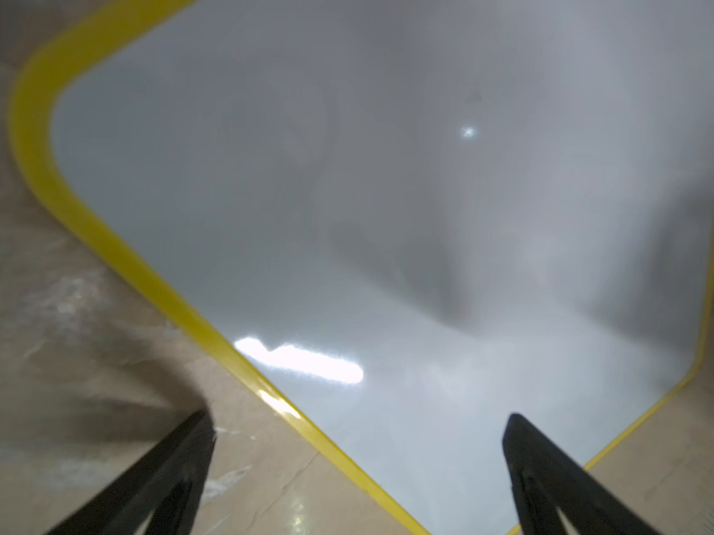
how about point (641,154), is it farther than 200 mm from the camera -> No.
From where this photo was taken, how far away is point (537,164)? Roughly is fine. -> Maybe 10 cm.
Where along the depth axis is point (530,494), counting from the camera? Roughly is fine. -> It's roughly 8 cm from the lens.
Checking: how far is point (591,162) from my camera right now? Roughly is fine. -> Roughly 11 cm.
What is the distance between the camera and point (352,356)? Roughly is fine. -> Roughly 11 cm.
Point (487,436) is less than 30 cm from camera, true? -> Yes.
